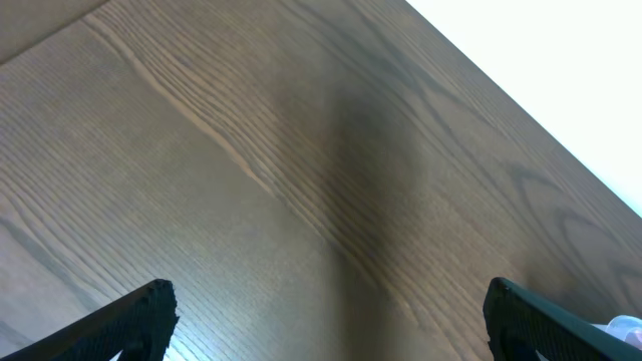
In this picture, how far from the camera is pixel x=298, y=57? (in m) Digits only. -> 0.416
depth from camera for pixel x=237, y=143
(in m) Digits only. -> 0.370
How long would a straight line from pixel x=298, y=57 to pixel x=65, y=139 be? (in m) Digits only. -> 0.273
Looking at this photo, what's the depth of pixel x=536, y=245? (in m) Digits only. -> 0.433
